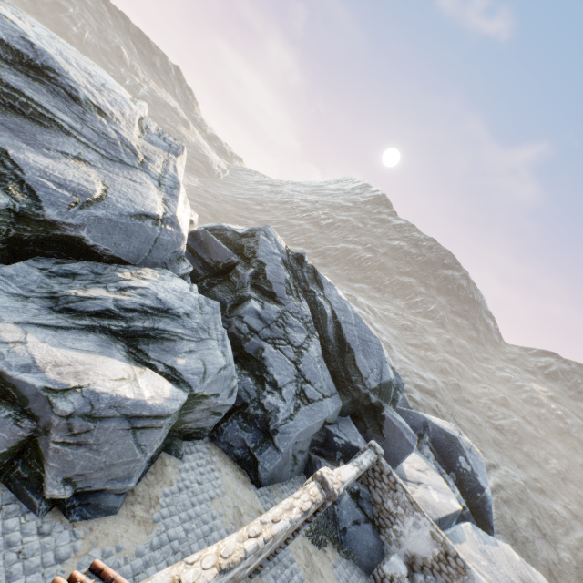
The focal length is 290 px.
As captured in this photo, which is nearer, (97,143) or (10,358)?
(10,358)

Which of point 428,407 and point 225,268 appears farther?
point 428,407

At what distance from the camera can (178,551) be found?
268 inches

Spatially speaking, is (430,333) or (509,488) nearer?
(509,488)

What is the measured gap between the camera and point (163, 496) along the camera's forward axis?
7594mm

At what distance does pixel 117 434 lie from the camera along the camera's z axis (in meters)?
6.16

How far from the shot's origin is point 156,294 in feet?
30.3

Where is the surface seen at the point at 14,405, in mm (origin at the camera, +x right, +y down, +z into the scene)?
(-5126, 2113, 5387)

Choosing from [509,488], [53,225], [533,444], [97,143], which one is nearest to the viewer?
[53,225]

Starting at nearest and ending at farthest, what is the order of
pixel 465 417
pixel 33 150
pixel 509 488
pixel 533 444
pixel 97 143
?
pixel 33 150 → pixel 97 143 → pixel 509 488 → pixel 465 417 → pixel 533 444

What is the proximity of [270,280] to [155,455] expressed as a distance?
901 cm

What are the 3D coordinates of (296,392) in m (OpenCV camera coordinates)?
(0.20, 4.11, 11.91)

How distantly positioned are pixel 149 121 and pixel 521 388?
8588 cm

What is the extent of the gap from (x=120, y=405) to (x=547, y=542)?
153ft

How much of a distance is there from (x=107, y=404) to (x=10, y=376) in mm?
1708

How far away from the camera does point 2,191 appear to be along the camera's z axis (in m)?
6.94

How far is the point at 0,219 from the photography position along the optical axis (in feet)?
22.8

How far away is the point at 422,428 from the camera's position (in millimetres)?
20219

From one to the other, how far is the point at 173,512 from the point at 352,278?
7554 cm

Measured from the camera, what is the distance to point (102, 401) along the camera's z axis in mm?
5984

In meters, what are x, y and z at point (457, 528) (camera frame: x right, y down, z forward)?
(7.84, 11.19, 13.75)

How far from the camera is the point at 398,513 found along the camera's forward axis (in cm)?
1166

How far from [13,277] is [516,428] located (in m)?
67.6
